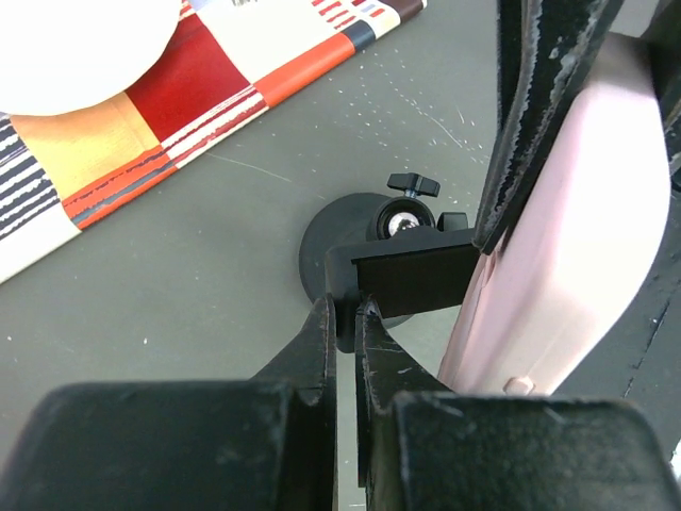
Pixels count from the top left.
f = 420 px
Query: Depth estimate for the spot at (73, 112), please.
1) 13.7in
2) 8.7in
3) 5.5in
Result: 1
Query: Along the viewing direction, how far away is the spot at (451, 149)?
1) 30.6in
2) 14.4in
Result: 2
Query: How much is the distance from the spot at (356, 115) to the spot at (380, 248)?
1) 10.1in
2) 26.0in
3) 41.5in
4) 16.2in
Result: 1
